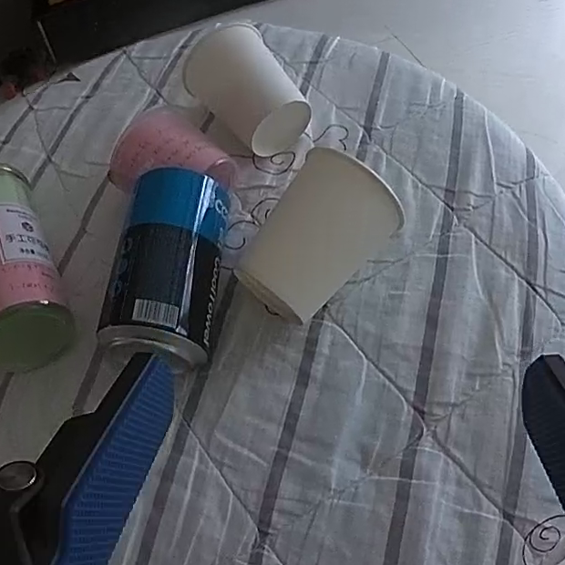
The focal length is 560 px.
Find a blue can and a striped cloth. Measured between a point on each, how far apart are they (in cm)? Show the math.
Blue can: pixel (170, 253), depth ≈ 30.5 cm
Striped cloth: pixel (347, 512), depth ≈ 27.0 cm
Difference across the image ≈ 16.9 cm
Depth difference = 30.5 − 27.0 = 3.5 cm
Distance = √(difference across the image² + depth difference²) = √(16.9² + 3.5²) = 17.3 cm
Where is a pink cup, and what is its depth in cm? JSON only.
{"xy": [160, 138], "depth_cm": 35.6}
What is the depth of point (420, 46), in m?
1.663
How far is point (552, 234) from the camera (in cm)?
37.0
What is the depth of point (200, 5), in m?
1.703
